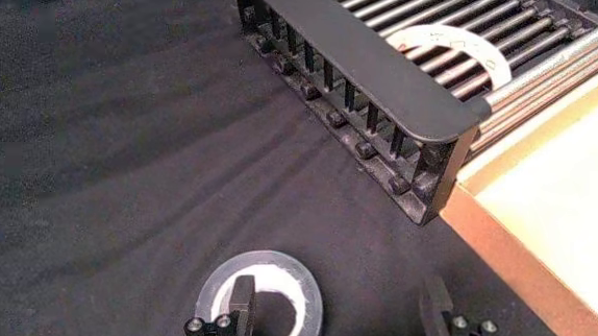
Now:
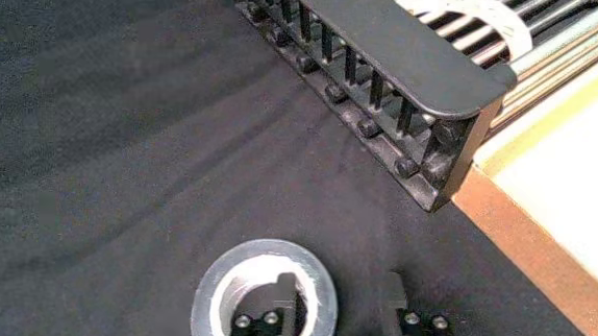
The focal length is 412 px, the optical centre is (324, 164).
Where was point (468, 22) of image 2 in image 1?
[455, 55]
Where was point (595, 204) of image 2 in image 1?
[567, 218]
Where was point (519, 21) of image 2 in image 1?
[500, 55]
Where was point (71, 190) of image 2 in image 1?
[97, 204]
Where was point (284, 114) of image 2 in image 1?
[290, 137]
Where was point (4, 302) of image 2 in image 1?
[38, 303]
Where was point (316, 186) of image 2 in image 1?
[318, 201]
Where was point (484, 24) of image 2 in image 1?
[470, 57]
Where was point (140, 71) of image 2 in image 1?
[158, 97]
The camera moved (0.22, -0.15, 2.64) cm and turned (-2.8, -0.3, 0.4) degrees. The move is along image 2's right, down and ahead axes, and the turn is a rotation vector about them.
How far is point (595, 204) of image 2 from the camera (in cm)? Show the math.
Same point in image 1: (567, 218)
Lens distortion: small
Without the rotation = (567, 218) rotated by (2.8, 0.3, -0.4) degrees = (569, 196)
Parallax in x = 569 - 595 = -26 px
Pixels from centre = 569 - 324 = 245 px
Depth = (focal length * move right - pixels from centre * move ahead) / parallax = (412 * 0.22 - 245 * 2.64) / (-26) = (90.64 - 646.8) / (-26) = -556.16 / (-26) = 21.4 cm
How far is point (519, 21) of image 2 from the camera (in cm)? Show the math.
Same point in image 1: (500, 55)
Lens distortion: small
Without the rotation = (500, 55) rotated by (2.8, 0.3, -0.4) degrees = (504, 32)
Parallax in x = 504 - 519 = -15 px
Pixels from centre = 504 - 324 = 180 px
Depth = (focal length * move right - pixels from centre * move ahead) / parallax = (412 * 0.22 - 180 * 2.64) / (-15) = (90.64 - 475.2) / (-15) = -384.56 / (-15) = 25.6 cm
